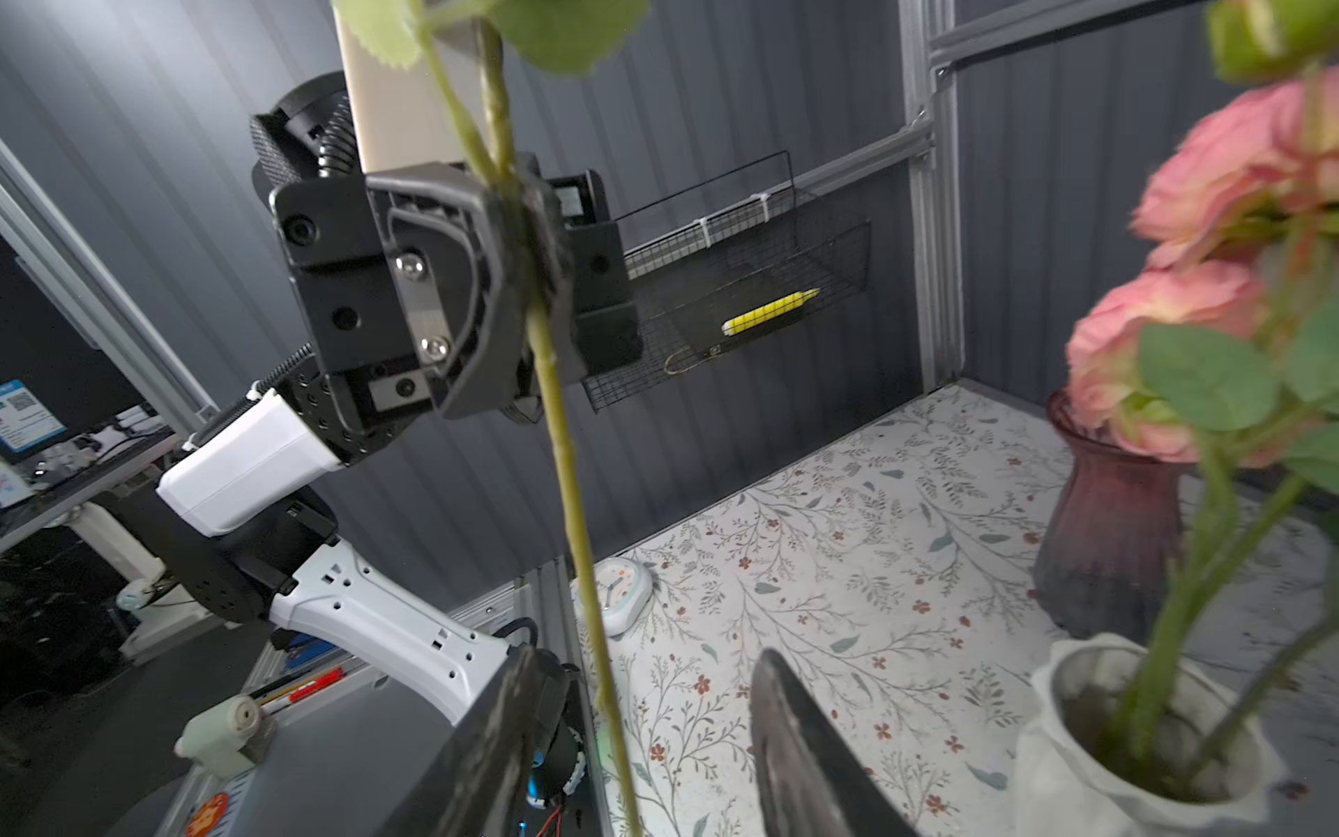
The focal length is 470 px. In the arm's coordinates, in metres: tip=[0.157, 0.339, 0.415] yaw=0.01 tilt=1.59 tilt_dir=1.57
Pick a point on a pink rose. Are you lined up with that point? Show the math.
Pink rose: pixel (1155, 300)
Spot straight below the gripper: below the picture
Gap right in the picture ≈ 0.193 m
Gap up in the picture ≈ 0.104 m
Picture right, in the arm's axes = (cos(yaw), sin(yaw)) = (cos(0.01), sin(0.01)) = (1.000, 0.010)
Picture up, in the arm's axes = (-sin(yaw), cos(yaw)) = (-0.010, 1.000)
Move = gap right × picture right + gap up × picture up = 0.193 × (1.000, 0.010) + 0.104 × (-0.010, 1.000) = (0.192, 0.106) m
New position = tip + move = (0.157, 0.339) + (0.192, 0.106) = (0.349, 0.445) m
Length of the move = √(0.192² + 0.106²) = 0.219 m
Lined up (within 0.02 m)? 0.219 ≥ 0.02, so no
